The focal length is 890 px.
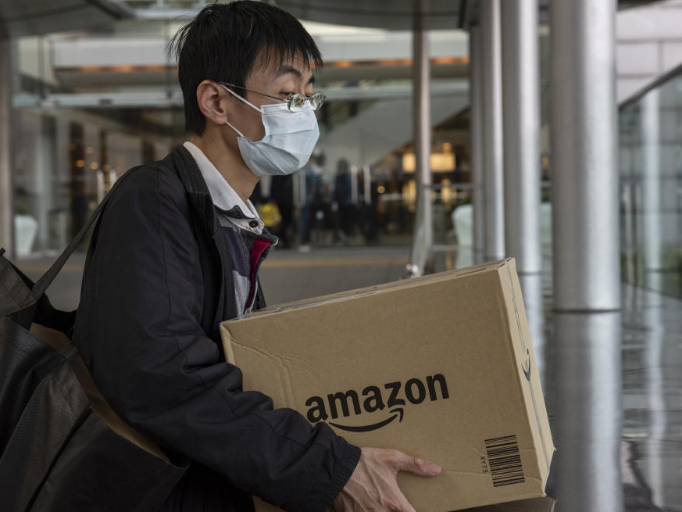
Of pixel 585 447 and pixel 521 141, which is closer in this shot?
pixel 585 447

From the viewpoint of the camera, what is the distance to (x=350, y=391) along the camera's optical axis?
5.34 ft

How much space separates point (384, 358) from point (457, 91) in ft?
59.8

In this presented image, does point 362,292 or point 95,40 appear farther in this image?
point 95,40

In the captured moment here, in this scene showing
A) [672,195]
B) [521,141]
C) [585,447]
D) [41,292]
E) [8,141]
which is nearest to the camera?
[41,292]

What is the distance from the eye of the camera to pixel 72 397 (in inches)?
57.3

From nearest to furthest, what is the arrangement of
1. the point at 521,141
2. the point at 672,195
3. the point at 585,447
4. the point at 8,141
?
the point at 585,447, the point at 672,195, the point at 521,141, the point at 8,141

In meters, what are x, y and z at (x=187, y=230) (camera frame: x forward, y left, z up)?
(1.58, 0.27, 0.04)

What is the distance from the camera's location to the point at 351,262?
13.3m

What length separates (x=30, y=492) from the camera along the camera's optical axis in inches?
57.6

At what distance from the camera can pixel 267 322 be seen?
1.61m

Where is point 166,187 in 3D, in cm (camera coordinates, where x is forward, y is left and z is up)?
(160, 31, 12)

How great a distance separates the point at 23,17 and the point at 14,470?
55.1 ft

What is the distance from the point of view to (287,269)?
1219 cm

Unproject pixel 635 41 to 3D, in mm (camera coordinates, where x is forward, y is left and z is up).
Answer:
(19164, -6310, 4603)

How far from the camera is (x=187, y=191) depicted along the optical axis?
1645 millimetres

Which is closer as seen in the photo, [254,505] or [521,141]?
[254,505]

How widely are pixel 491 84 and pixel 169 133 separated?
8166 mm

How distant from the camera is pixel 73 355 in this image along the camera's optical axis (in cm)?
152

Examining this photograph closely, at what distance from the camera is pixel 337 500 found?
5.11 feet

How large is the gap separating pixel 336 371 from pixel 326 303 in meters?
0.13

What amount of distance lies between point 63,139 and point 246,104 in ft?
63.5

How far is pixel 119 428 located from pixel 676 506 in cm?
164
